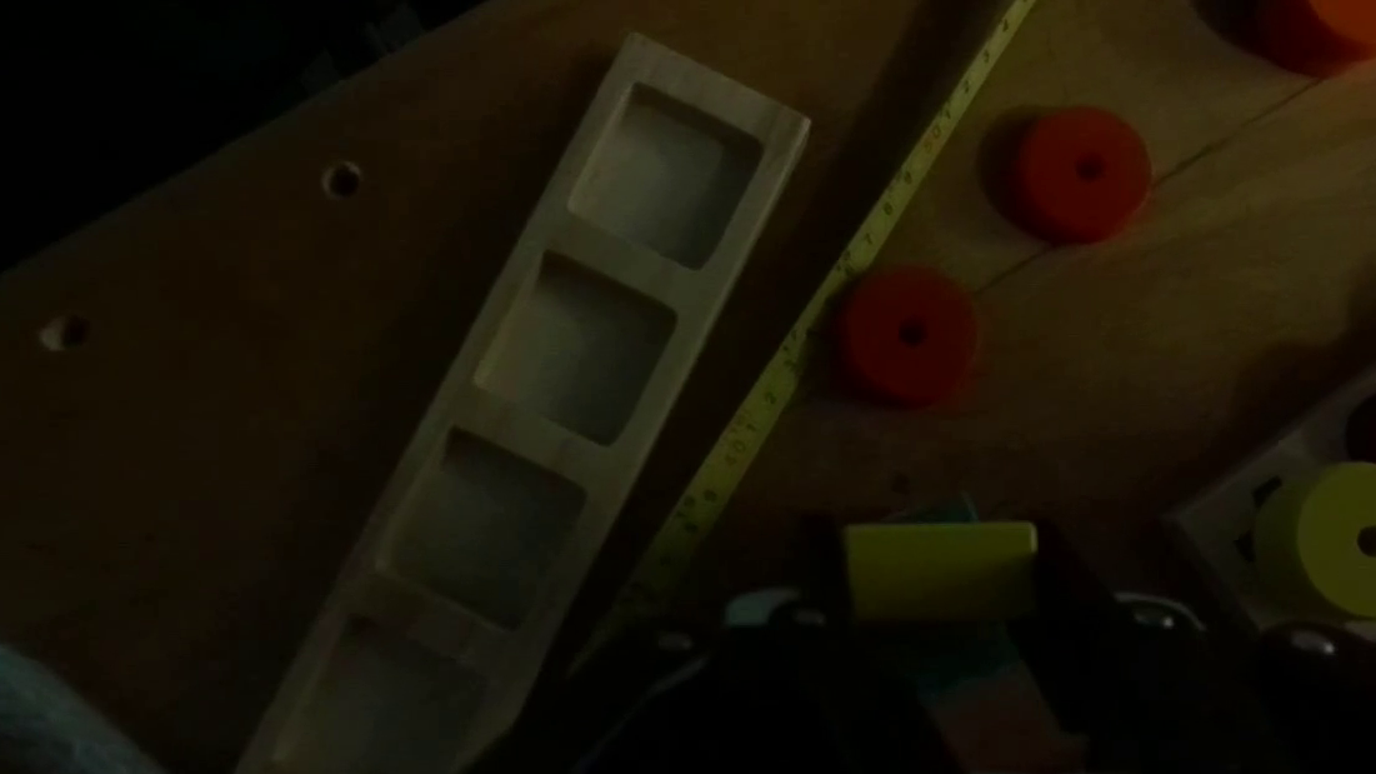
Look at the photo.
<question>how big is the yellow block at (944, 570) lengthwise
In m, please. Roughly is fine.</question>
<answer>About 0.03 m.</answer>
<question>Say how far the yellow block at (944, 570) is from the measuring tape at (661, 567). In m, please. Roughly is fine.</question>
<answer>About 0.10 m.</answer>
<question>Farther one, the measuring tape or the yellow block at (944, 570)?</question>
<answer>The measuring tape.</answer>
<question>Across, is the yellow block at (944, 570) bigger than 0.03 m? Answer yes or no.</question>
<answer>No.</answer>
